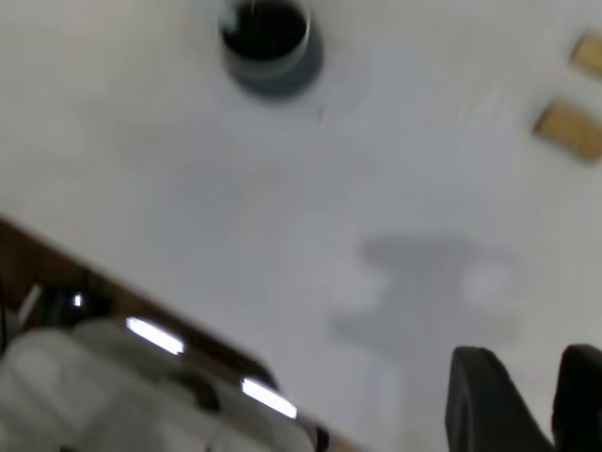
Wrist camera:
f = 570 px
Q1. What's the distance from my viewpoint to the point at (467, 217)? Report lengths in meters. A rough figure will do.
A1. 0.53m.

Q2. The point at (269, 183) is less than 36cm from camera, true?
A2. No.

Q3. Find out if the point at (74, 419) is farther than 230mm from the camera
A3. Yes.

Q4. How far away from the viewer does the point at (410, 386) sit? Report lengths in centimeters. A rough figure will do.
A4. It's 53cm away.

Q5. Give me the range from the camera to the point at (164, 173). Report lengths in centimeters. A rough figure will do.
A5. The point at (164, 173) sits about 56cm away.

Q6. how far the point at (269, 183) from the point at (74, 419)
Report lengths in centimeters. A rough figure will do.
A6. Looks like 29cm.

